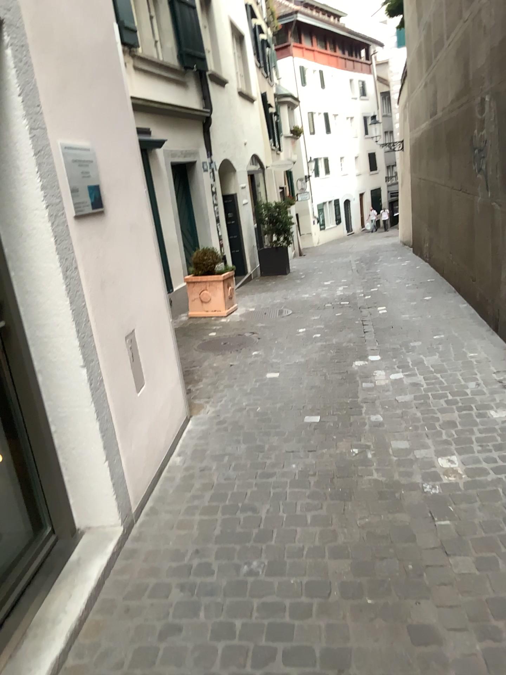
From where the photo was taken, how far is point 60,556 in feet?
7.64

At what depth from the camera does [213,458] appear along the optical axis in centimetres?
325

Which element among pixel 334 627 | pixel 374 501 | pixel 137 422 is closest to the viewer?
pixel 334 627

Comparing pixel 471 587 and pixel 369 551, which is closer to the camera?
pixel 471 587

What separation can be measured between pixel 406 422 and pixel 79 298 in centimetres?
214

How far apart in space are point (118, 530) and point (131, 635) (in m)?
0.59

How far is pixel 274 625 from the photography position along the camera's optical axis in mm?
1939

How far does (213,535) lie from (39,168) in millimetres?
1688

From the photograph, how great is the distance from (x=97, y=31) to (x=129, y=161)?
653 millimetres

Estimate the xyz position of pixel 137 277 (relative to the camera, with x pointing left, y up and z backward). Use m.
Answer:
(0.65, 0.33, -3.11)

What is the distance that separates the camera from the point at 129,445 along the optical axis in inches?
107

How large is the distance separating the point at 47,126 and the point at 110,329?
92 centimetres

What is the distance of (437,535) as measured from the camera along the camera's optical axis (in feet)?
7.65

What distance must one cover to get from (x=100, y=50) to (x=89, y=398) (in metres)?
1.74

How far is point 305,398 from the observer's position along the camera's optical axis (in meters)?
4.05

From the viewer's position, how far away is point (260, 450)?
3.27m

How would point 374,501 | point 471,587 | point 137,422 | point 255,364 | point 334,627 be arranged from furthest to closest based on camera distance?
point 255,364, point 137,422, point 374,501, point 471,587, point 334,627

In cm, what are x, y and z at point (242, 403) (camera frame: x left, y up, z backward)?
(8, -49, -407)

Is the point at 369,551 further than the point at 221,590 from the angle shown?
Yes

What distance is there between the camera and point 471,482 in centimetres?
268

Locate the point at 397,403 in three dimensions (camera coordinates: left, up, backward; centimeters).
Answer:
(-97, -46, -377)

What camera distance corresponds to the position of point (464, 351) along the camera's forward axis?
4.61 meters

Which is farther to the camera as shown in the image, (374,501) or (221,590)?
(374,501)
